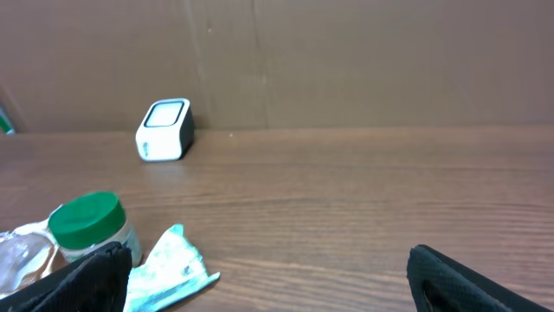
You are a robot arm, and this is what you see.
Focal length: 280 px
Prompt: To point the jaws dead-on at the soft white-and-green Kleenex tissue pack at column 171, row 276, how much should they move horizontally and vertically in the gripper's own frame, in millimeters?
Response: left by 102mm / down by 152mm

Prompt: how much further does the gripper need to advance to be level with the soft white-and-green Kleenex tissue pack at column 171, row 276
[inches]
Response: about 5.0in

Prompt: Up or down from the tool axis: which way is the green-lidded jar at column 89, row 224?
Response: down

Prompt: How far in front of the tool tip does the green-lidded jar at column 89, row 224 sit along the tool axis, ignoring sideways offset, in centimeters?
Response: about 14.4cm

